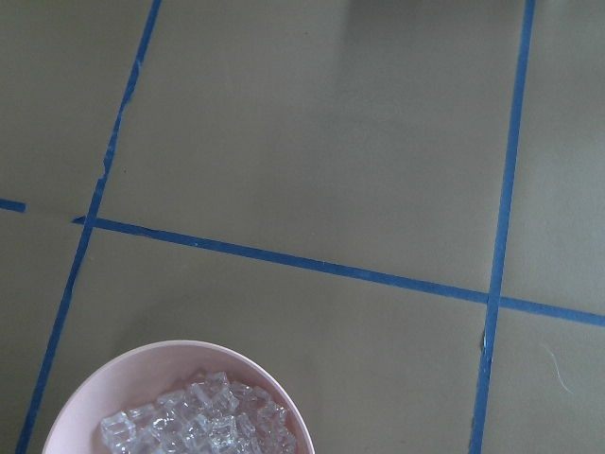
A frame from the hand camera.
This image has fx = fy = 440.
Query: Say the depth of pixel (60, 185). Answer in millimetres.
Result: 453 mm
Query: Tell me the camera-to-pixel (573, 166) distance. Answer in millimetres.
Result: 426 mm
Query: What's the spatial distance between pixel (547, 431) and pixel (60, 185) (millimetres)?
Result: 523 mm
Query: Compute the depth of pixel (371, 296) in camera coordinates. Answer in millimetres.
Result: 414 mm
